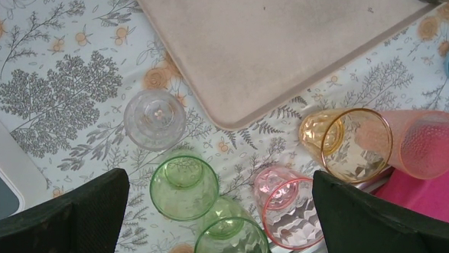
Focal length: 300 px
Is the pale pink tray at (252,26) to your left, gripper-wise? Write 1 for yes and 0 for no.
0
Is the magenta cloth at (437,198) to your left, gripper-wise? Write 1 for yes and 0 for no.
0
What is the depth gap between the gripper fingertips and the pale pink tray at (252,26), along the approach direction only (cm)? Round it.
26
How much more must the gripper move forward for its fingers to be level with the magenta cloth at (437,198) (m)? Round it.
0.11
